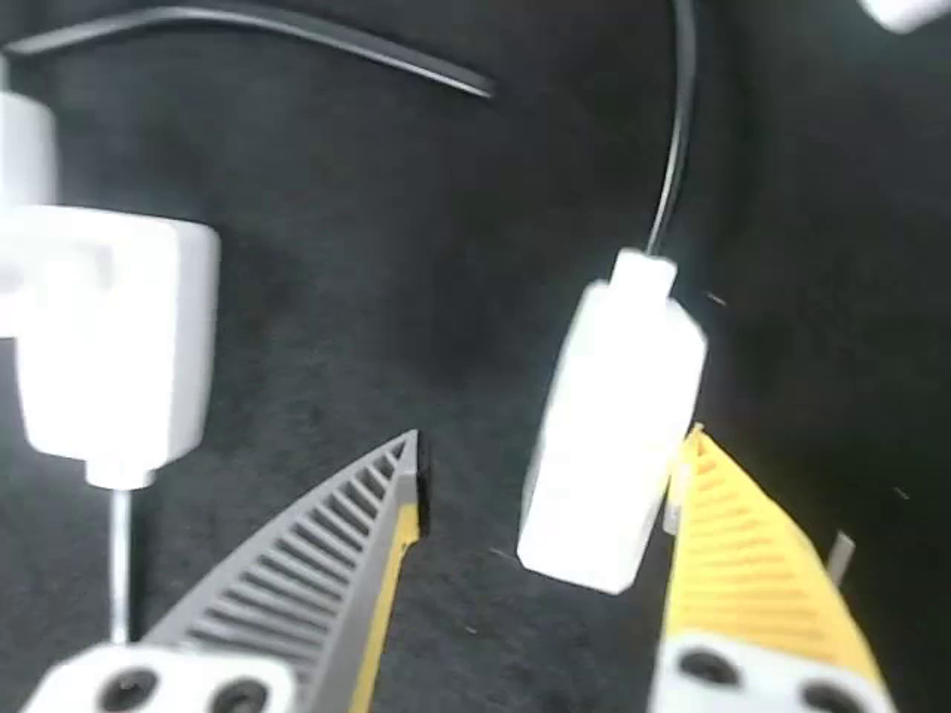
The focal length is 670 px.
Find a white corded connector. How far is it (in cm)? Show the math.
Position in the image: (614, 424)
Opposite edges: (571, 583), (661, 258)
Apparent size = √((661 - 571)² + (583 - 258)²) = 337 px
Actual size ≈ 6.0 cm
Depth = focal length × actual size / apparent size = 670 × 6.0 / 337 = 11.9 cm
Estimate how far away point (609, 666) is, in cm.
14.5
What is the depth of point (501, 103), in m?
0.13
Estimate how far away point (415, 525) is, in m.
0.11
